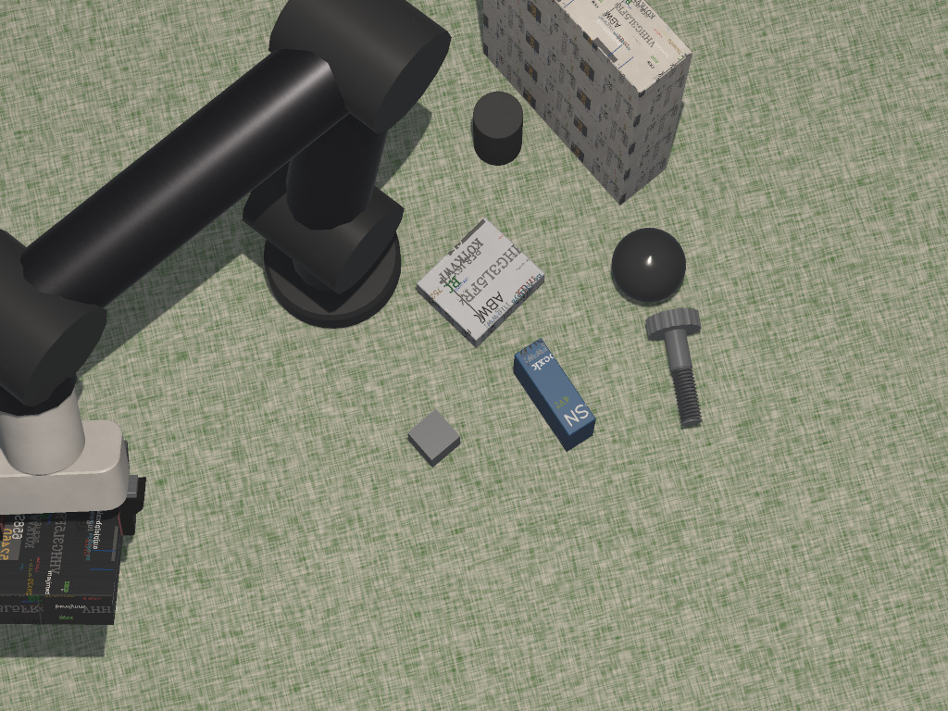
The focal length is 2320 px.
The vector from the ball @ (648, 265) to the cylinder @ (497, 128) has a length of 18 centimeters.
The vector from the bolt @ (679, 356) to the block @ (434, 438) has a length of 23 centimeters.
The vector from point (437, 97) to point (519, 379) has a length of 28 centimeters.
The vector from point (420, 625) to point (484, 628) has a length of 6 centimeters.
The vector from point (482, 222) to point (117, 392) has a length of 36 centimeters.
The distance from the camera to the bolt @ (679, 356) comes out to 205 centimeters.
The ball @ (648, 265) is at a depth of 204 centimeters.
